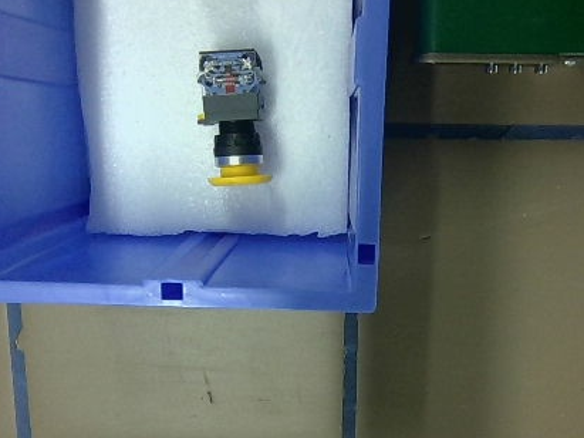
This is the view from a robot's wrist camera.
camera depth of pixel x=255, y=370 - 48.1 cm
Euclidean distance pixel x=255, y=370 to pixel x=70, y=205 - 17.2 cm
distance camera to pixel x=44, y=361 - 49.0 cm
